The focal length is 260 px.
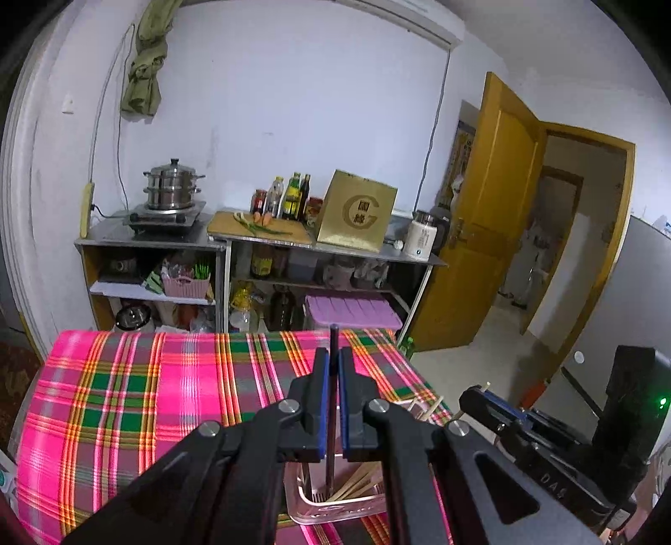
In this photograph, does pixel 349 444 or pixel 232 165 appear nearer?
pixel 349 444

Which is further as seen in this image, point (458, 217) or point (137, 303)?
point (458, 217)

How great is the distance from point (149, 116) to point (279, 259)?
1.155 m

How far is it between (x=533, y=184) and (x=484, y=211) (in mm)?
644

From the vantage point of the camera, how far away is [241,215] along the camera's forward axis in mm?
1079

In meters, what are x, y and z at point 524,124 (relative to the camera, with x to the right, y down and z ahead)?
(1.276, -1.081, 1.080)

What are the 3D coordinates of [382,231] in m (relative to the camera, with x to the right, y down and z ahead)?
(0.230, -0.256, 1.132)

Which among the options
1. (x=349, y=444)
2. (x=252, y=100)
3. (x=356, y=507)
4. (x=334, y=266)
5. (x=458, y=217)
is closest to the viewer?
(x=349, y=444)

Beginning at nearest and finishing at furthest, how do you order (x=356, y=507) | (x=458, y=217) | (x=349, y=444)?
(x=349, y=444)
(x=356, y=507)
(x=458, y=217)

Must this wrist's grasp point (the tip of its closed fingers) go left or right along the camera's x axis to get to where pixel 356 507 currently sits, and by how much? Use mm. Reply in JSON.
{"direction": "right", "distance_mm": 28}

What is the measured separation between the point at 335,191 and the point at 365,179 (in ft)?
0.452

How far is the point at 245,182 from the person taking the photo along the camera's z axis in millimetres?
1264

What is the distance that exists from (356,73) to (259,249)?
1.170 meters

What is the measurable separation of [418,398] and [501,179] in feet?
4.913

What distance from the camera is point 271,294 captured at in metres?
1.561

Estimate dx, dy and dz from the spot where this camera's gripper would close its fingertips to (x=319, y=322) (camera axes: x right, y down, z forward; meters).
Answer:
(-0.060, 0.139, 1.149)

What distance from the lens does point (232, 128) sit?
43.19 inches

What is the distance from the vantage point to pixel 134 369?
0.333 metres

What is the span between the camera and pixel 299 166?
1305 mm

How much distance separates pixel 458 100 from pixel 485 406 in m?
1.951

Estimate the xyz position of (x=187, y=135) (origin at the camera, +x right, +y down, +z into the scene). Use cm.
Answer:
(-76.6, -80.9, 103.6)

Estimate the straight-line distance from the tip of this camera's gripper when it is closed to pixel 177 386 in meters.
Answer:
0.354

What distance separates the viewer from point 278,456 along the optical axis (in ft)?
0.205

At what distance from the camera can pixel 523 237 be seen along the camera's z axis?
2.869m

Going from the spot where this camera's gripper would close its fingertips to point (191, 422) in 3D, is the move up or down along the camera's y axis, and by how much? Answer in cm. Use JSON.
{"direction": "down", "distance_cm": 16.2}

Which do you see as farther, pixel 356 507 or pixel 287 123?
pixel 287 123

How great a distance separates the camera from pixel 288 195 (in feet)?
4.379
